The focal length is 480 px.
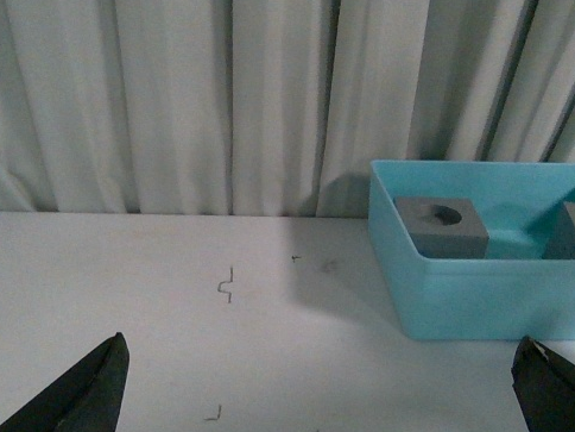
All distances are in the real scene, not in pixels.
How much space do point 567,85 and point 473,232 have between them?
24.8 cm

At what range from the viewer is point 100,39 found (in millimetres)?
557

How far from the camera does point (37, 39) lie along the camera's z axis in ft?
1.77

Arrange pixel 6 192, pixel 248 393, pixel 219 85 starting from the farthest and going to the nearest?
pixel 6 192 > pixel 219 85 > pixel 248 393

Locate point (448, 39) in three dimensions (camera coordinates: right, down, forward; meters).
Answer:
(0.191, -0.208, 0.581)

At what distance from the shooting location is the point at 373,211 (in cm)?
60.4

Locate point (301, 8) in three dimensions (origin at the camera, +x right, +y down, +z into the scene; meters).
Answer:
(0.015, -0.229, 0.539)

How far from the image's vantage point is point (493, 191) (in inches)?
25.34

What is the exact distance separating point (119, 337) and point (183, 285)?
45.7cm

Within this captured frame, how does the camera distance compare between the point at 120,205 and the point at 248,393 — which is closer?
the point at 248,393

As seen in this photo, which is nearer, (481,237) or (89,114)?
(481,237)

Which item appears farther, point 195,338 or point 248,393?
point 195,338

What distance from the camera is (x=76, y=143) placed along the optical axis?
614 millimetres

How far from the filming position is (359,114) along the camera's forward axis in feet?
1.95

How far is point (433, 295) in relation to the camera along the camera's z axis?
1.444 feet

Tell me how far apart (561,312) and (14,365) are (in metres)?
0.52

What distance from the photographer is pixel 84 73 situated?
1.862ft

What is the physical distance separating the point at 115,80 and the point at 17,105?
0.450 ft

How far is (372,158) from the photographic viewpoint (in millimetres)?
638

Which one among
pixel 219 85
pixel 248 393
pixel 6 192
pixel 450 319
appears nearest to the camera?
pixel 248 393

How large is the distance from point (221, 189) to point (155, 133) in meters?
0.12

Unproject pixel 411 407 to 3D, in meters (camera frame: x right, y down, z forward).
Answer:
(0.107, 0.165, 0.403)

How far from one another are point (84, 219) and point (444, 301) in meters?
0.49
